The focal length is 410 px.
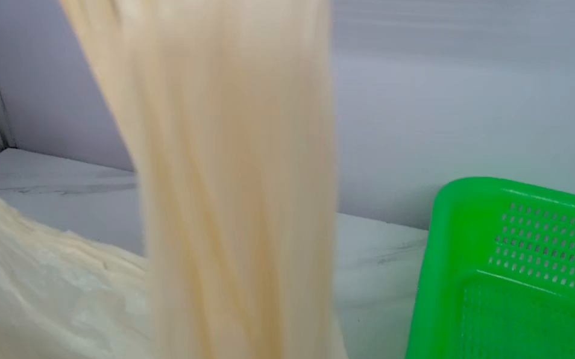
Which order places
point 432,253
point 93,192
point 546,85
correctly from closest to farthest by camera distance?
point 432,253
point 546,85
point 93,192

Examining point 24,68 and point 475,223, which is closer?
point 475,223

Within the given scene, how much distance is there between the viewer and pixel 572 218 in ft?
1.376

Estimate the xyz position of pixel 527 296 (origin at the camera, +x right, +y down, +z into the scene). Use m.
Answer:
(0.243, 0.110, 0.444)

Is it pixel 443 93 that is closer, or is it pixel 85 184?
pixel 443 93

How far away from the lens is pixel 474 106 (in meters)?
0.459

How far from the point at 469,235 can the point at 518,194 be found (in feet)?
0.199

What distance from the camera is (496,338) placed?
15.86 inches

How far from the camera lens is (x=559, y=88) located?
0.432m

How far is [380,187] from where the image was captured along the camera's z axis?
0.536m

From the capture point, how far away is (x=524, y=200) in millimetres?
429

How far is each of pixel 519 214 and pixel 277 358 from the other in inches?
16.46

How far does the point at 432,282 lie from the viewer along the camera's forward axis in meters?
0.327

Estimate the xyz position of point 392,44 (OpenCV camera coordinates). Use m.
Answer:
(0.112, -0.138, 0.446)

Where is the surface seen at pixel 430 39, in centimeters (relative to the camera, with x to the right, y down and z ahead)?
(14.8, -13.9, 43.5)

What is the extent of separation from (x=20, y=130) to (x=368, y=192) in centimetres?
57.9

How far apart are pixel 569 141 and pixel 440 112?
0.131m

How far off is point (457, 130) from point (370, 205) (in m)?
0.140

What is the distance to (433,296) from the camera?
1.037ft

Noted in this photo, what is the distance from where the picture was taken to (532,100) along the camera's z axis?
44.3 cm

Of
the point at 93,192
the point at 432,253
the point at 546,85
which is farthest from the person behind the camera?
the point at 93,192

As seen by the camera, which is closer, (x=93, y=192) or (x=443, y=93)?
(x=443, y=93)

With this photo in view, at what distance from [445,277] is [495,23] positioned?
24.3 cm
